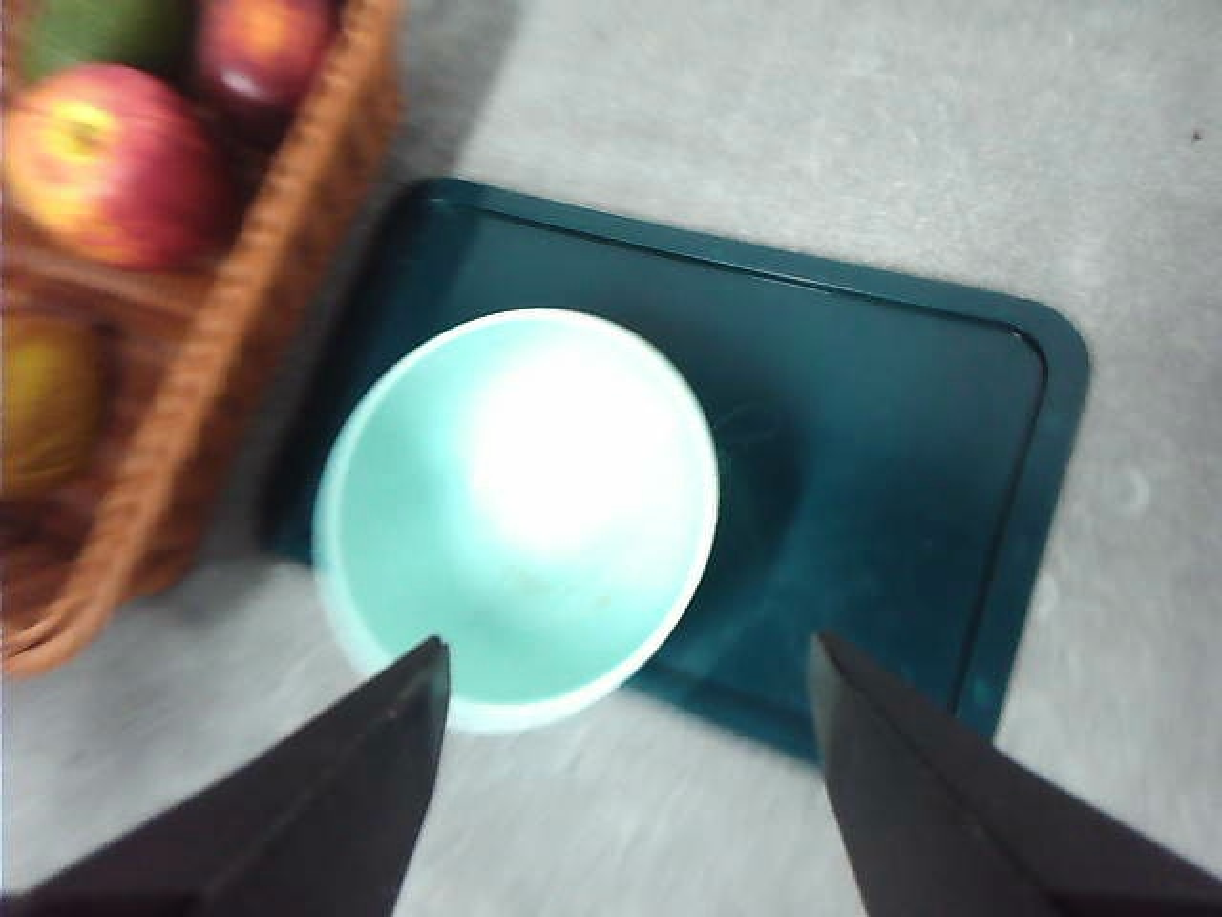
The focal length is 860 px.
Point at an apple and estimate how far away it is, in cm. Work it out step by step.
Location: (102, 167)
Edge pixels: (59, 243), (179, 94)
Size in the image = √((179 − 59)² + (243 − 94)²) = 191 px
Real size ≈ 7.0 cm
Depth = focal length × real size / size in the image = 860 × 7.0 / 191 = 31.5 cm
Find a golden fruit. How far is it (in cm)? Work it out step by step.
Location: (42, 402)
Edge pixels: (51, 489), (56, 315)
Size in the image = √((56 − 51)² + (489 − 315)²) = 174 px
Real size ≈ 6.5 cm
Depth = focal length × real size / size in the image = 860 × 6.5 / 174 = 32.1 cm
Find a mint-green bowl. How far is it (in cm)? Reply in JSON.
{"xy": [518, 512], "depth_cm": 30.7}
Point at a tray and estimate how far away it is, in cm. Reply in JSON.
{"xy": [898, 480], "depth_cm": 28.1}
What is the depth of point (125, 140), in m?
0.301
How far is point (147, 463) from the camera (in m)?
0.279
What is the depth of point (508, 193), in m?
0.338
